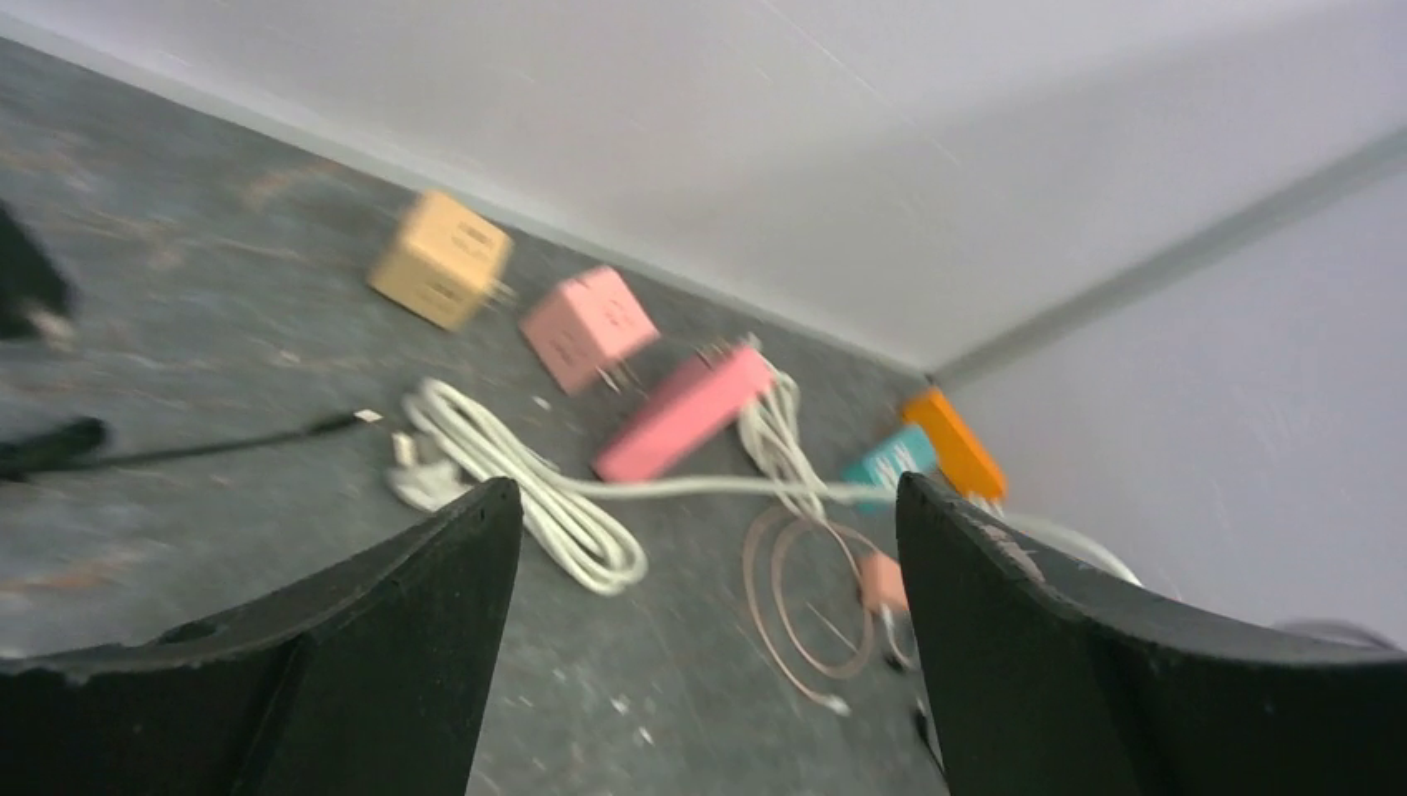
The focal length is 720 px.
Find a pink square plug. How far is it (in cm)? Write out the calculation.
Position in the image: (588, 327)
Opposite edges: (539, 357), (631, 295)
Size in the image = sqrt((631 - 539)^2 + (357 - 295)^2) = 111 px
Real size: about 7.8 cm
Depth = focal length * real size / size in the image = 720 * 7.8 / 111 = 50.6 cm
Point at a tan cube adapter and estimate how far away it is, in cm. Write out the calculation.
Position in the image: (437, 272)
Opposite edges: (415, 312), (474, 214)
Size in the image = sqrt((474 - 415)^2 + (312 - 214)^2) = 114 px
Real size: about 7.1 cm
Depth = focal length * real size / size in the image = 720 * 7.1 / 114 = 44.8 cm
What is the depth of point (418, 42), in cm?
43.7
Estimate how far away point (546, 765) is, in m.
0.390
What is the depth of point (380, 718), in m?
0.085
